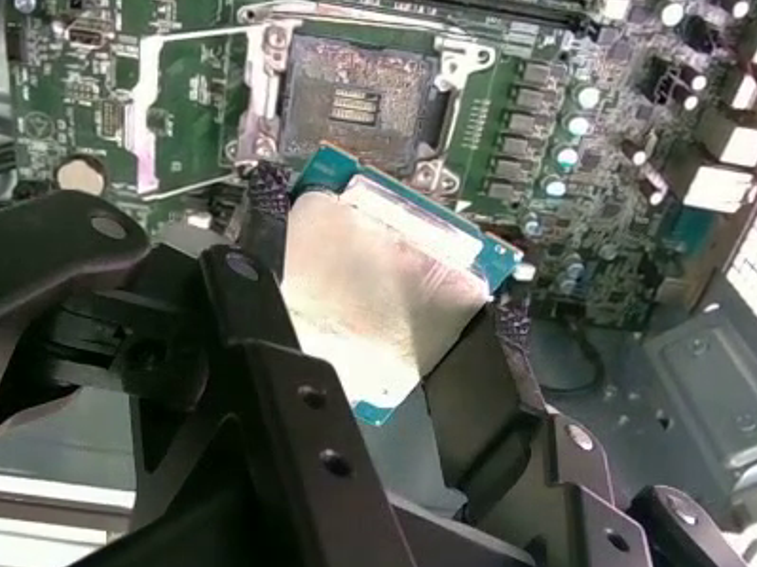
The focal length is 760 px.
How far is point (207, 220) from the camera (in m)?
0.327
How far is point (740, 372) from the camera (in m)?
0.279
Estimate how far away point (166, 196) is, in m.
0.337
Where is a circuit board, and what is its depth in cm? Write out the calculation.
Pixel: (511, 40)
Edge pixels: (14, 104), (708, 104)
Size in the image = 708 − 14 = 694 px
Physical size ≈ 28.8 cm
Depth = focal length × physical size ÷ size in the image = 760 × 28.8 ÷ 694 = 31.5 cm
